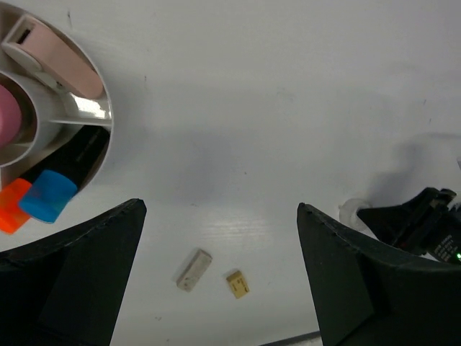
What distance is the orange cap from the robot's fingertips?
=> It measures 14.7 cm.
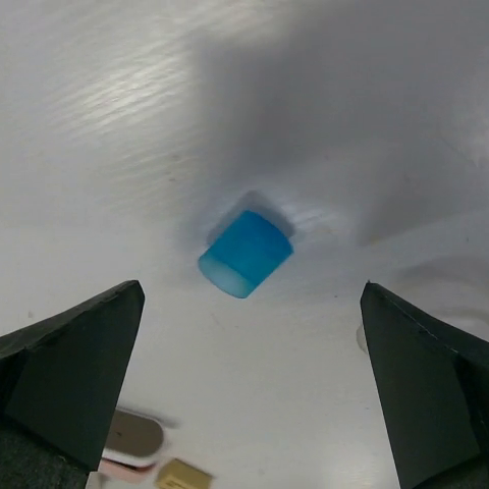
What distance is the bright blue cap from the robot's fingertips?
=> It measures 1.8 cm.
